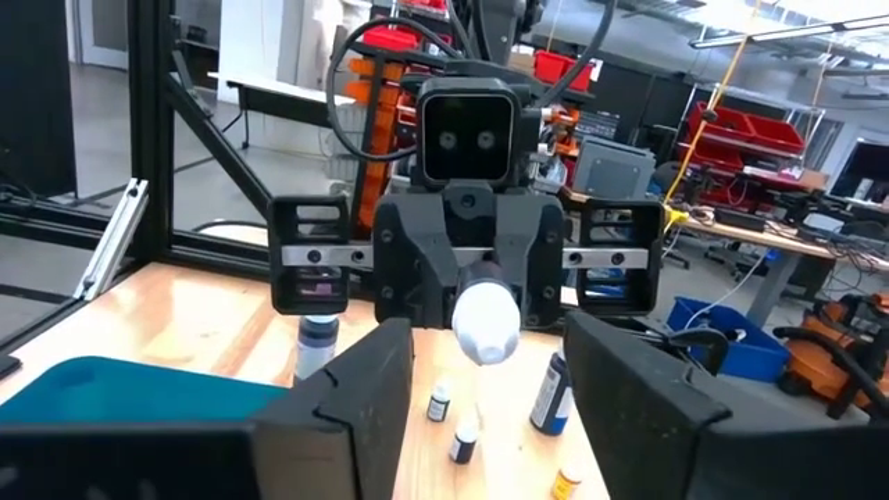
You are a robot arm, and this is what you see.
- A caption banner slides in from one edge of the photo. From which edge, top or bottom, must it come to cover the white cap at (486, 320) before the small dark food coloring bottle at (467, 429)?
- top
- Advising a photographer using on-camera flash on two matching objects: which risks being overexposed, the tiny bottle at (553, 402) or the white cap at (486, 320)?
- the white cap
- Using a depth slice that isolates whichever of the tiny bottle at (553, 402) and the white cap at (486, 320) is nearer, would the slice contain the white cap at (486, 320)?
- yes
